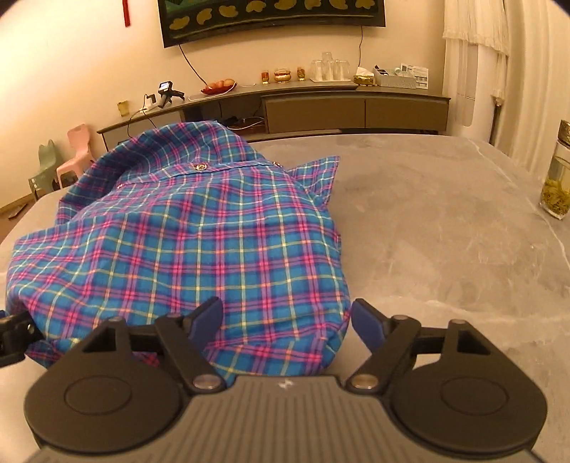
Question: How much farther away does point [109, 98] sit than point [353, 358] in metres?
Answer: 1.304

